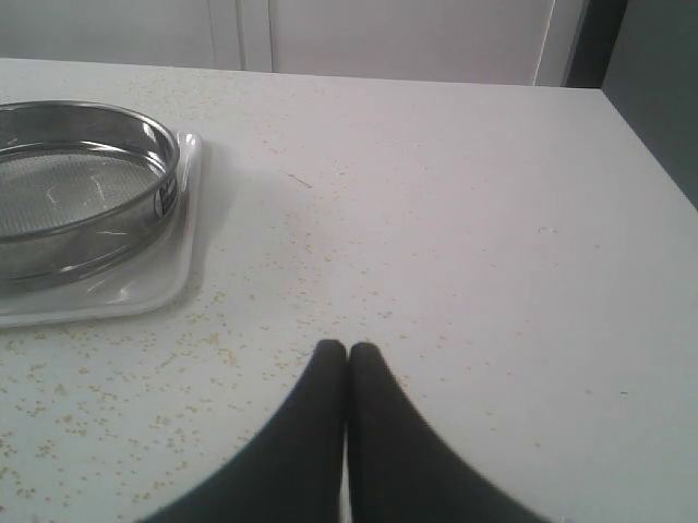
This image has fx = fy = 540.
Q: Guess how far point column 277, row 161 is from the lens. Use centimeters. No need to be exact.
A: Approximately 52 centimeters.
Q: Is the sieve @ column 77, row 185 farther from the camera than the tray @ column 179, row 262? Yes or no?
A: Yes
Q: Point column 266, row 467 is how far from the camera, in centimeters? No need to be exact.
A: I'd estimate 7 centimeters.
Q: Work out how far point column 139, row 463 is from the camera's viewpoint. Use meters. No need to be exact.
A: Close to 0.27 meters.
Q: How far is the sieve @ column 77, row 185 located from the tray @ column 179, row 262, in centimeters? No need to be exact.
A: The distance is about 14 centimeters.
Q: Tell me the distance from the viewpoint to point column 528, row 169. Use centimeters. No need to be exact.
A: Roughly 52 centimeters.
